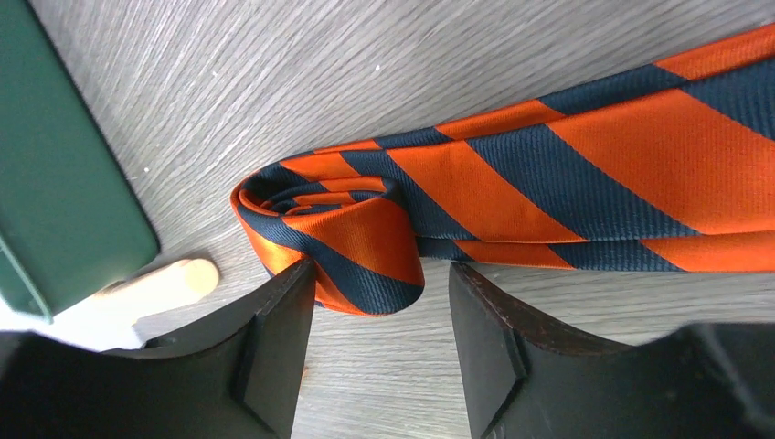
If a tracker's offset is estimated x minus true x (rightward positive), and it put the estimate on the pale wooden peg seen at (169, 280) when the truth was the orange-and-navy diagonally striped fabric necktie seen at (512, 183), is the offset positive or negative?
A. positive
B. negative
B
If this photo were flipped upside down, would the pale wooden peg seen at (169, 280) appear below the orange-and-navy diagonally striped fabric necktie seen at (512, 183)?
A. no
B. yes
A
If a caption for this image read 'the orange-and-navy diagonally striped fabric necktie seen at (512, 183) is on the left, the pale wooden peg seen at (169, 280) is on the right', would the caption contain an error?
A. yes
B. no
A
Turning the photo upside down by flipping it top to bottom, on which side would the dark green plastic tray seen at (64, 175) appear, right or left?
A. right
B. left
B
